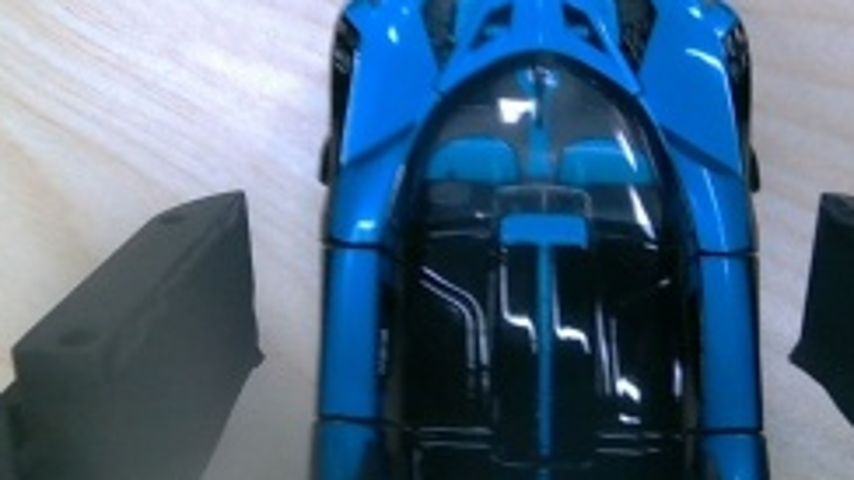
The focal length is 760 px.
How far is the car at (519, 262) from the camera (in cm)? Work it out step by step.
Real size ~ 5.0 cm
Edge pixels: (327, 262), (754, 262)
Apparent size = 754 - 327 = 427 px
Depth = focal length * real size / apparent size = 760 * 5.0 / 427 = 8.9 cm
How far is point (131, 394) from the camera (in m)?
0.07
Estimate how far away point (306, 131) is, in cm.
14.4
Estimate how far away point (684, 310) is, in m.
0.09
